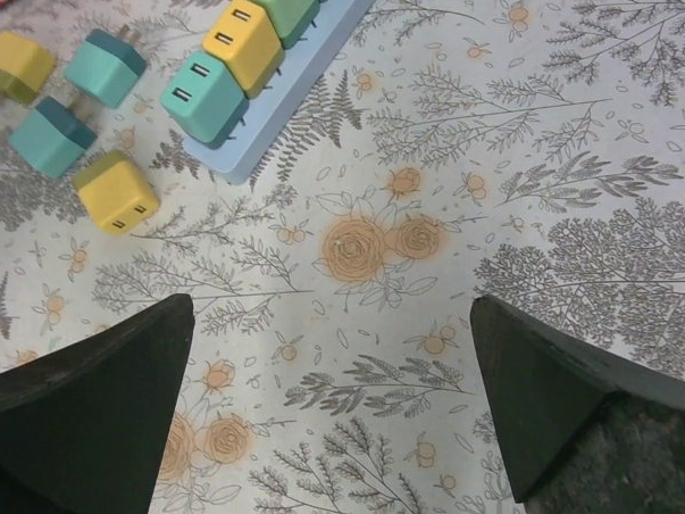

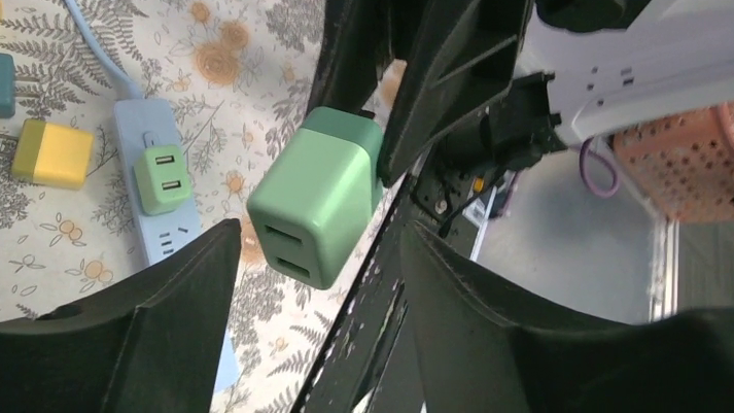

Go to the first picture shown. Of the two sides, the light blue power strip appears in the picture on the left.
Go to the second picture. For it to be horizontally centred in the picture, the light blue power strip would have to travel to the right.
